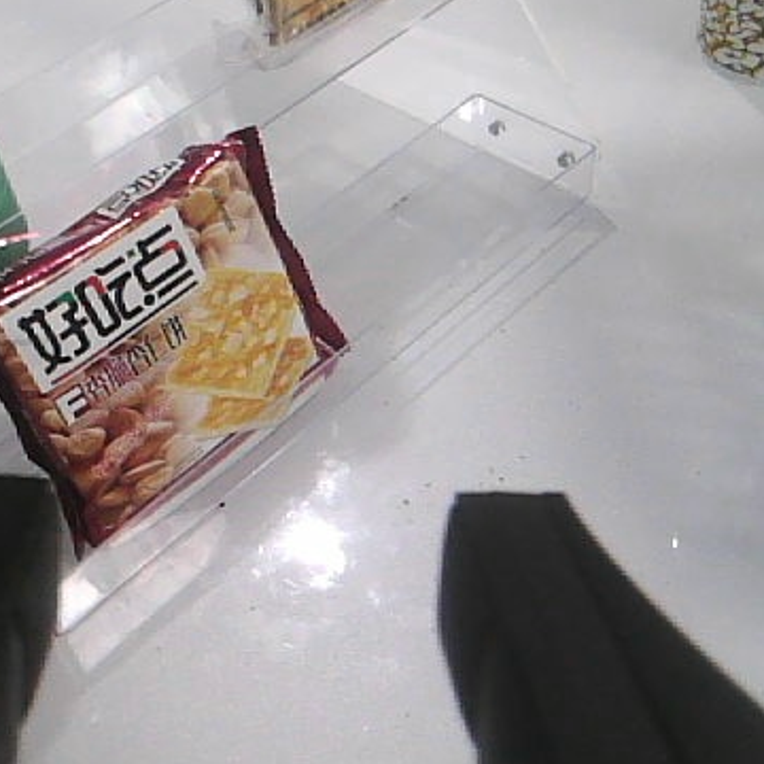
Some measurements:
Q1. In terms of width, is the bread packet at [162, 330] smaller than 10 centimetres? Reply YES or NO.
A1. NO.

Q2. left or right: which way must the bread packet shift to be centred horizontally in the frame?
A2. Right.

